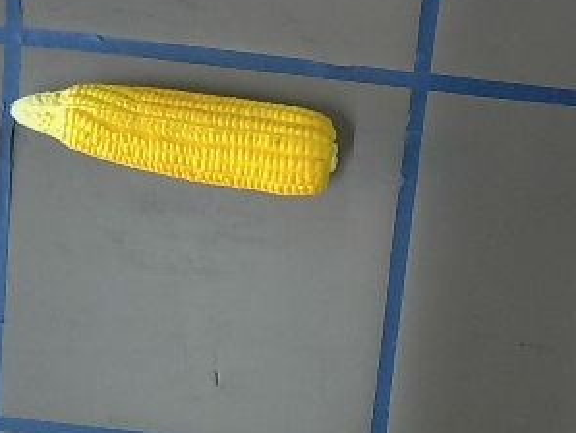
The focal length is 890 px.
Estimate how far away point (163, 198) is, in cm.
53.7
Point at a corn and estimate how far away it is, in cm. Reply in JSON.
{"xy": [273, 149], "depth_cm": 48.4}
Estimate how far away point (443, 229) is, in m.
0.538
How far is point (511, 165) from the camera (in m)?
0.532
